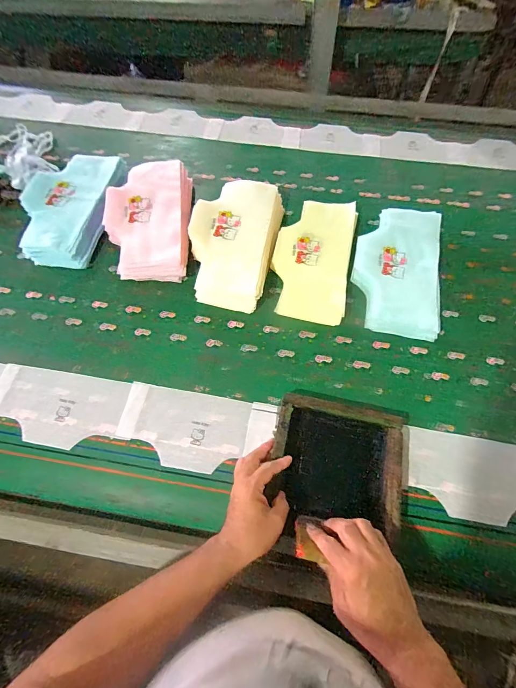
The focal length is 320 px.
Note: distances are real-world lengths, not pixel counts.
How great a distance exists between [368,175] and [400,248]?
305 mm

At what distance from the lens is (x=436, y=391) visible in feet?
2.04

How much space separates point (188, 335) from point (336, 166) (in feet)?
2.22

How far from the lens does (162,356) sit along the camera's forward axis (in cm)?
66.4

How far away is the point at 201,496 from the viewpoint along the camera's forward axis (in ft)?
1.85

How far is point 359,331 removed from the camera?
67.5cm

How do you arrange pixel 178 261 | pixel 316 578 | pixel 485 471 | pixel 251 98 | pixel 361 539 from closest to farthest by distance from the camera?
pixel 361 539
pixel 316 578
pixel 485 471
pixel 178 261
pixel 251 98

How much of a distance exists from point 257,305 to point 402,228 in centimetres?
40.1

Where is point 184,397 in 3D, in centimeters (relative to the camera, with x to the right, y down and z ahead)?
(-13.9, 10.1, 60.4)

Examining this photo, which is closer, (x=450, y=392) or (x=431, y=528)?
(x=431, y=528)

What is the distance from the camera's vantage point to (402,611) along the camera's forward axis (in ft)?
1.20

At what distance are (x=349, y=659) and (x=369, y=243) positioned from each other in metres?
0.72

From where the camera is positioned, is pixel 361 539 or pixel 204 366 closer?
pixel 361 539

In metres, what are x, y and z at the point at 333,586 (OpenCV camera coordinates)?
(0.096, 0.307, 0.404)

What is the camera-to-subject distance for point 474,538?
0.53 m

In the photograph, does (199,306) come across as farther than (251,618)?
Yes

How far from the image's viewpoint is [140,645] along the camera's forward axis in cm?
34.8

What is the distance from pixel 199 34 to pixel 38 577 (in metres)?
2.36

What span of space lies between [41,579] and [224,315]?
0.66m

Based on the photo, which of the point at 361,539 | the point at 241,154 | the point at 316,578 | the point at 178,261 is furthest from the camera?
the point at 241,154

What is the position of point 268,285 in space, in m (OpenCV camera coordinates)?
(0.024, -0.133, 0.719)

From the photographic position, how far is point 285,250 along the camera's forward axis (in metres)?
0.74

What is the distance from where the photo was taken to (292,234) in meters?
0.76
